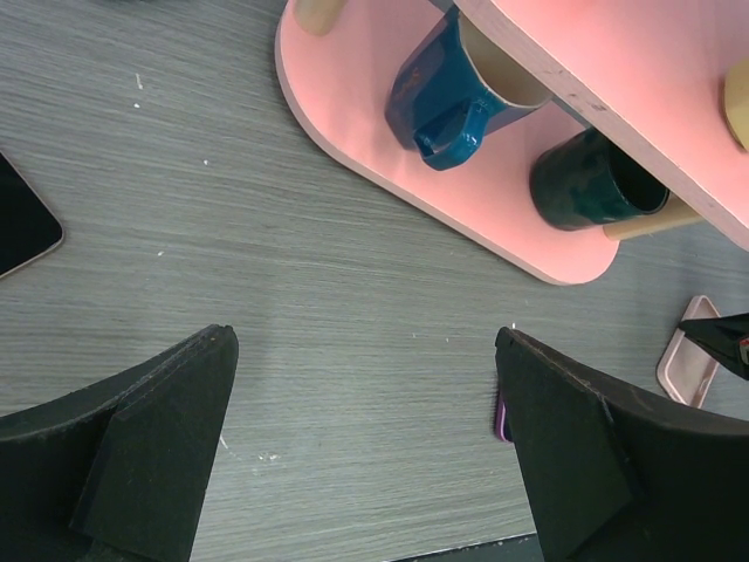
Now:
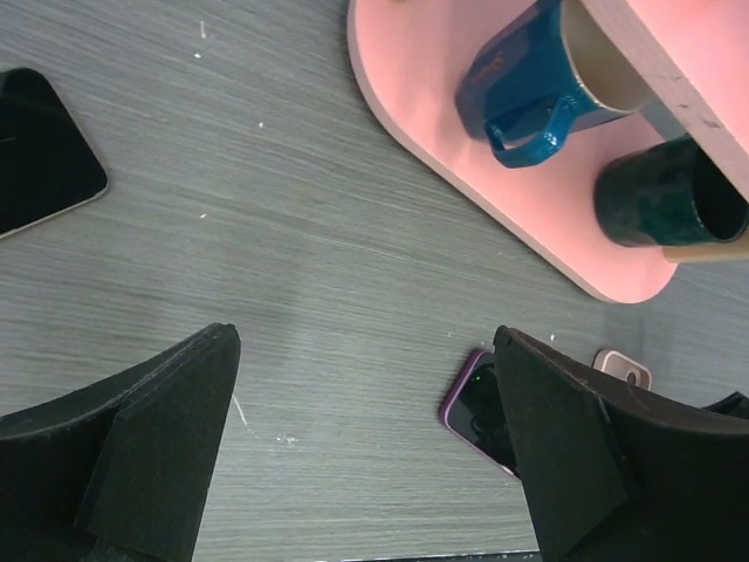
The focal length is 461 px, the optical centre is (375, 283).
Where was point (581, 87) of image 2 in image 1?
[489, 90]
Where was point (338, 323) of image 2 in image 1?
[305, 339]
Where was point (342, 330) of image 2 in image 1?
[309, 345]
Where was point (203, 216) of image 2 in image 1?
[160, 253]
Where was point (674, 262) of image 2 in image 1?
[615, 240]
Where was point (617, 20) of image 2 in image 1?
[499, 29]
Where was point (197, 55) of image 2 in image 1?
[136, 105]
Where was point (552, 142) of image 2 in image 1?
[472, 142]
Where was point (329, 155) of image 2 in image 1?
[274, 182]
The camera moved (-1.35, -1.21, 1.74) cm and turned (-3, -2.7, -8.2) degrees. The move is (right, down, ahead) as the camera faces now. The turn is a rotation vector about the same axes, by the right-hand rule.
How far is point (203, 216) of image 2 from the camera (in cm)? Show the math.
In image 1: (160, 253)
Lens distortion: small
Corrected for the turn = (160, 253) rotated by (3, 2.7, 8.2) degrees = (193, 201)
Disparity in y = 201 - 216 = -15 px
Pixels from centre = 201 - 283 = -82 px
Depth = (focal length * move down - pixels from centre * move ahead) / disparity = (461 * (-1.21) - (-82) * 1.74) / (-15) = (-557.81 - (-142.68)) / (-15) = -415.13 / (-15) = 27.7 cm
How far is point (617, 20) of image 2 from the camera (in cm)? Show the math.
In image 1: (499, 29)
Lens distortion: small
Corrected for the turn = (499, 29) rotated by (3, 2.7, 8.2) degrees = (565, 15)
Disparity in x = 565 - 617 = -52 px
Pixels from centre = 565 - 375 = 190 px
Depth = (focal length * move right - pixels from centre * move ahead) / disparity = (461 * (-1.35) - 190 * 1.74) / (-52) = (-622.35 - 330.6) / (-52) = -952.95 / (-52) = 18.3 cm
